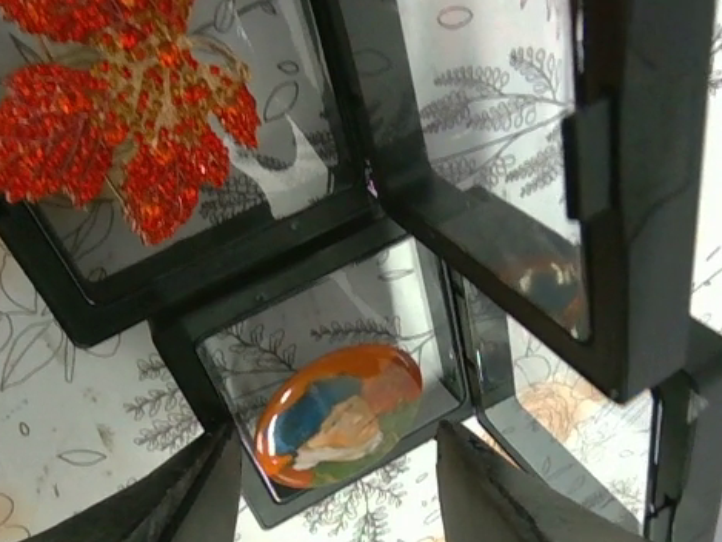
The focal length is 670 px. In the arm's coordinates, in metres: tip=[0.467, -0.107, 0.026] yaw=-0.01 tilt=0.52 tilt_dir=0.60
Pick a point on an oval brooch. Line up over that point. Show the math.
Oval brooch: at (339, 413)
Where the gripper would land: (330, 422)
Offset right in the picture ≈ 0.002 m
Offset up in the picture ≈ 0.002 m
Picture right, in the arm's axes = (cos(yaw), sin(yaw)) = (cos(-0.01), sin(-0.01)) = (1.000, -0.010)
Picture up, in the arm's axes = (-sin(yaw), cos(yaw)) = (0.010, 1.000)
Move = offset right * picture right + offset up * picture up = 0.002 * (1.000, -0.010) + 0.002 * (0.010, 1.000) = (0.002, 0.002) m
Target = tip + move = (0.467, -0.107) + (0.002, 0.002) = (0.469, -0.105) m
Distance to move = sqrt(0.002^2 + 0.002^2) = 0.003 m
Lined up before the move (within 0.02 m)? 0.003 < 0.02, so yes
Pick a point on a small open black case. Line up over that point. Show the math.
Small open black case: at (220, 376)
Where the gripper would land: (330, 422)
Offset right in the picture ≈ -0.020 m
Offset up in the picture ≈ 0.009 m
Picture right, in the arm's axes = (cos(yaw), sin(yaw)) = (cos(-0.01), sin(-0.01)) = (1.000, -0.010)
Picture up, in the arm's axes = (-sin(yaw), cos(yaw)) = (0.010, 1.000)
Move = offset right * picture right + offset up * picture up = -0.020 * (1.000, -0.010) + 0.009 * (0.010, 1.000) = (-0.020, 0.009) m
Target = tip + move = (0.467, -0.107) + (-0.020, 0.009) = (0.447, -0.098) m
Distance to move = sqrt((-0.020)^2 + 0.009^2) = 0.022 m
Lined up before the move (within 0.02 m)? 0.022 >= 0.02, so no
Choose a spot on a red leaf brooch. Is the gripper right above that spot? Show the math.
Red leaf brooch: at (113, 96)
Where the gripper would land: (330, 422)
Offset right in the picture ≈ -0.035 m
Offset up in the picture ≈ 0.076 m
Picture right, in the arm's axes = (cos(yaw), sin(yaw)) = (cos(-0.01), sin(-0.01)) = (1.000, -0.010)
Picture up, in the arm's axes = (-sin(yaw), cos(yaw)) = (0.010, 1.000)
Move = offset right * picture right + offset up * picture up = -0.035 * (1.000, -0.010) + 0.076 * (0.010, 1.000) = (-0.034, 0.076) m
Target = tip + move = (0.467, -0.107) + (-0.034, 0.076) = (0.433, -0.031) m
Distance to move = sqrt((-0.034)^2 + 0.076^2) = 0.083 m
Lined up (within 0.02 m)? 0.083 >= 0.02, so no
